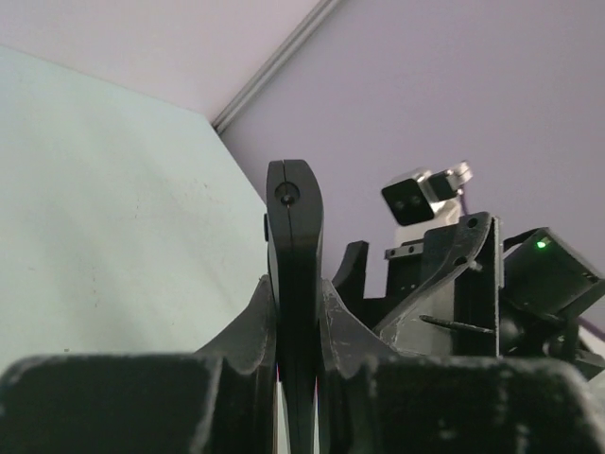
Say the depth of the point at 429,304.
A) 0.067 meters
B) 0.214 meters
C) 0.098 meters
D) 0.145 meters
B) 0.214 meters
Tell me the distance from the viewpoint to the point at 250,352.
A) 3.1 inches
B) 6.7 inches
A) 3.1 inches
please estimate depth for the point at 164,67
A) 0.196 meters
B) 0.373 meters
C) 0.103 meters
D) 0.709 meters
D) 0.709 meters
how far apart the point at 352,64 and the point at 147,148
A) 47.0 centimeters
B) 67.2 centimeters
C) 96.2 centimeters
A) 47.0 centimeters
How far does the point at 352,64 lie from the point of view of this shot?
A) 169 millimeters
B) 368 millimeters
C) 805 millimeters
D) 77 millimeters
C) 805 millimeters
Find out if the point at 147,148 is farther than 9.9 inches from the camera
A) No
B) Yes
B) Yes
